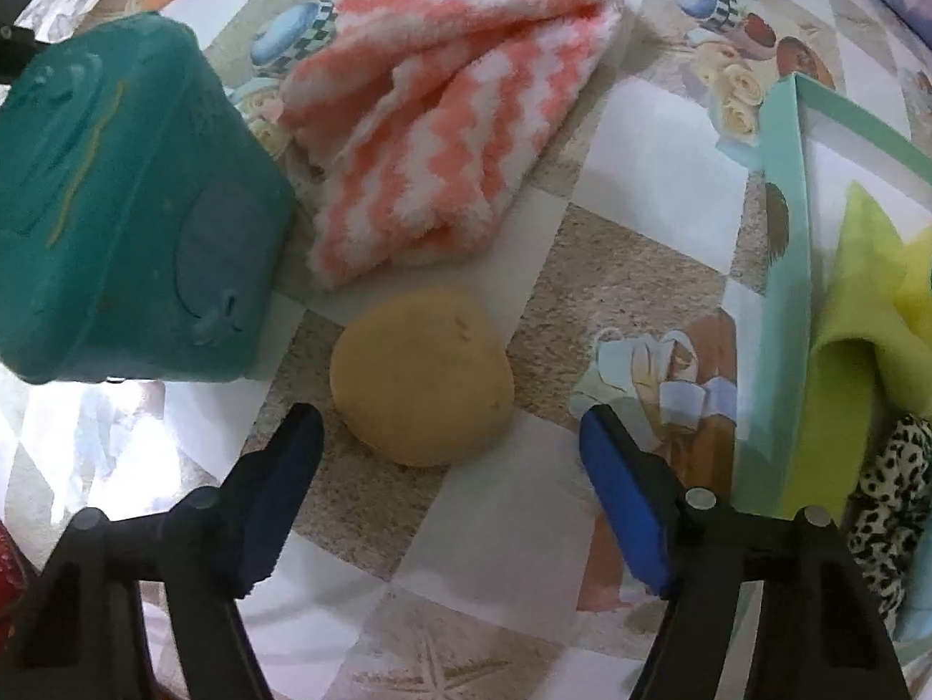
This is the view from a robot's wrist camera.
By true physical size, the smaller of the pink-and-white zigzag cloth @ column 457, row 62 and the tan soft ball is the tan soft ball.
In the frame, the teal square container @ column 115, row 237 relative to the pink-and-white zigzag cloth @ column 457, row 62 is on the left.
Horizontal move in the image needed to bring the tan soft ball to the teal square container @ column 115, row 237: left.
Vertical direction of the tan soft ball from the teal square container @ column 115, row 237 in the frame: down
